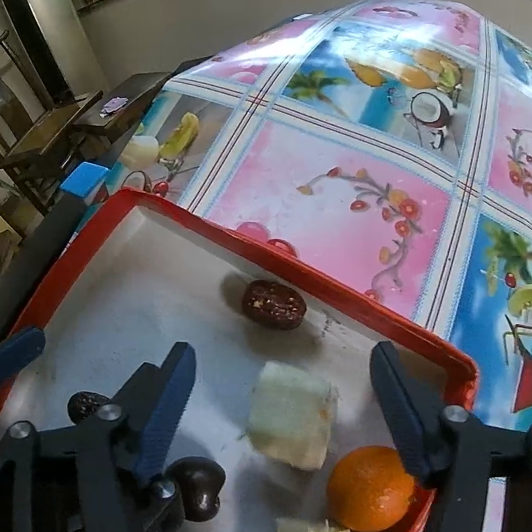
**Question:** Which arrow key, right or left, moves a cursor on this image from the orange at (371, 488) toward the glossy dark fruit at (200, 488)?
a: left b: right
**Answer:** a: left

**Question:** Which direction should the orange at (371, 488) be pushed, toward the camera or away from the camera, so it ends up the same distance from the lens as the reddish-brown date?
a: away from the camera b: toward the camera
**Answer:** a: away from the camera

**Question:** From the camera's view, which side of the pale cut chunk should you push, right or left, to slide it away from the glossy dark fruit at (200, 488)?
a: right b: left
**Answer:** b: left

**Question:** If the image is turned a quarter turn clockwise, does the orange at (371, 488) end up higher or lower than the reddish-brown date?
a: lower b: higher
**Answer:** a: lower

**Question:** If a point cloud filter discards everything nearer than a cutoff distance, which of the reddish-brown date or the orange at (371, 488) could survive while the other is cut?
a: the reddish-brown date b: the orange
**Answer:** a: the reddish-brown date

